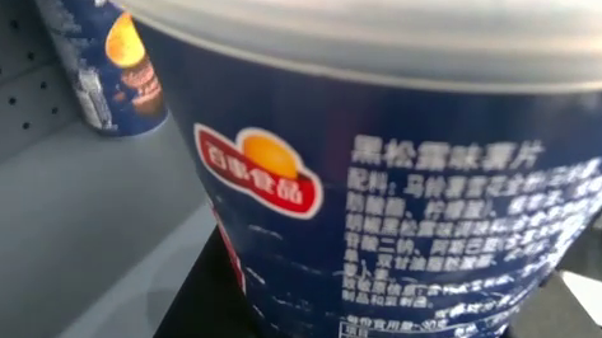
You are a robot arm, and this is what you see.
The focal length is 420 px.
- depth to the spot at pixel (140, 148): 35 cm
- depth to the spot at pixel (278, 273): 6 cm
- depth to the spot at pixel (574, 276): 41 cm
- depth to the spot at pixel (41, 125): 34 cm
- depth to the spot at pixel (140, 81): 33 cm
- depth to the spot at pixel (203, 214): 30 cm
